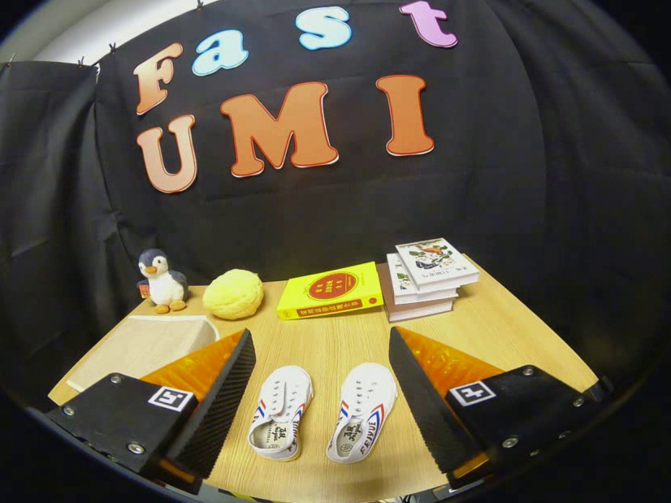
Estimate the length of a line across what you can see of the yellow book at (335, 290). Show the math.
True size ≈ 24.4 cm
Opposite edges: (279, 302), (379, 282)
Size in pixels = √((379 − 279)² + (302 − 282)²) = 102 px
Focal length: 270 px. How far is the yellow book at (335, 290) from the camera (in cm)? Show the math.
Distance = focal length × true size / size in pixels = 270 × 24.4 / 102 = 64.6 cm
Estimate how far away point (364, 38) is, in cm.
67.6
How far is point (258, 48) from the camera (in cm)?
71.1
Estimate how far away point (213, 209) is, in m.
0.89
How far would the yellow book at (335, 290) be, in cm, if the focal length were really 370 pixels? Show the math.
Distance = focal length × true size / size in pixels = 370 × 24.4 / 102 = 88.5 cm
